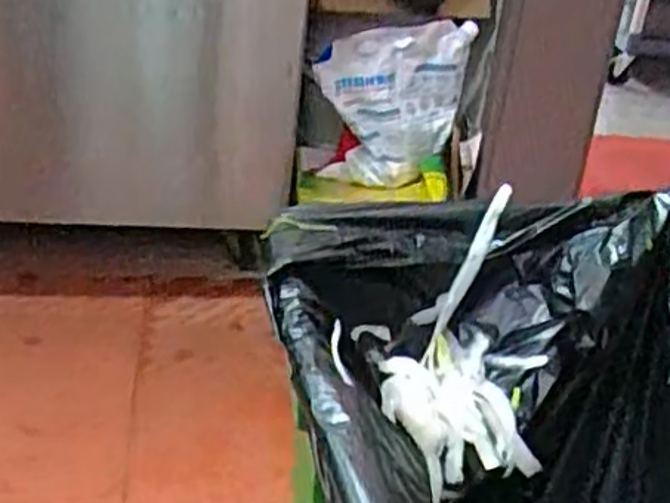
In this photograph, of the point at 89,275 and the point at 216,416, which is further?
the point at 89,275

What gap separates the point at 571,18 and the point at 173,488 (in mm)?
954

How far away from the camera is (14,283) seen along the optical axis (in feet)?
5.564

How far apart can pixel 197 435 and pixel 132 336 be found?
252mm

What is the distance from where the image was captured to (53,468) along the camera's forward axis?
1.185m

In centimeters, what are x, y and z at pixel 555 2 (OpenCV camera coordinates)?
(36.0, -40.7, 145.5)

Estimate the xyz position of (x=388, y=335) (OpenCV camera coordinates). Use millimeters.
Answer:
(36, 56, 612)

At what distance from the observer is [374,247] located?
0.588 metres

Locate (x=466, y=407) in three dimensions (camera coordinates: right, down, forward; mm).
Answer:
(92, 109, 631)

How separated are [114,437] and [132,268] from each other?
0.491 m

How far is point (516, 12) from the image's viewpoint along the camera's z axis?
4.858 feet

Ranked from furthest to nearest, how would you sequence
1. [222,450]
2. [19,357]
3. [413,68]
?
[413,68] > [19,357] > [222,450]

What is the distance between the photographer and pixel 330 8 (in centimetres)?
160.9

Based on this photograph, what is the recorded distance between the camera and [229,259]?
1670 millimetres

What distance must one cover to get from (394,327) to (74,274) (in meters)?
1.181

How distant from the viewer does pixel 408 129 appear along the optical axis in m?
1.658

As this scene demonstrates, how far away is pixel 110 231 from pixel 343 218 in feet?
3.521

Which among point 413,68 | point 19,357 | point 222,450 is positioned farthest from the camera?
point 413,68

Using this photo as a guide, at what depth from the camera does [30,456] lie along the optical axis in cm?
119.7

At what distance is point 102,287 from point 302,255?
122.8 centimetres

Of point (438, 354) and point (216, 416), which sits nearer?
point (438, 354)

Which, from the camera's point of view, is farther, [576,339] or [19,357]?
[19,357]

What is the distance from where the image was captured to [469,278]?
64.4 centimetres
